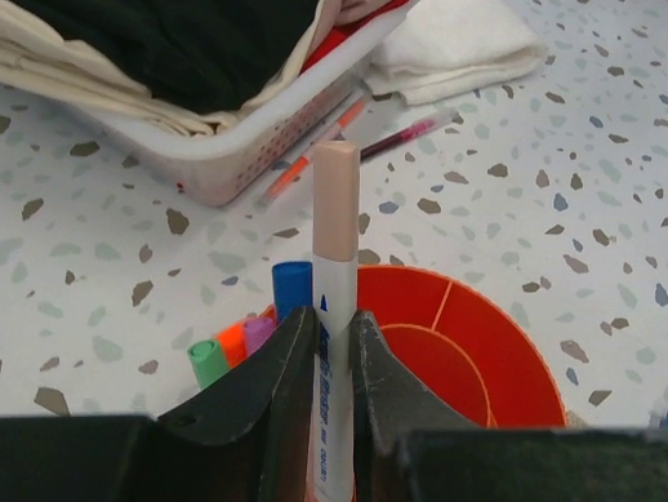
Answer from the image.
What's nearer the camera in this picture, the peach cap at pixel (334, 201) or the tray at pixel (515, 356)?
the peach cap
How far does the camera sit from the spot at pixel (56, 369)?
roughly 0.304 m
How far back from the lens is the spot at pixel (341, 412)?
roughly 0.155 m
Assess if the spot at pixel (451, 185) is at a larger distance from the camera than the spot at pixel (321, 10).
yep
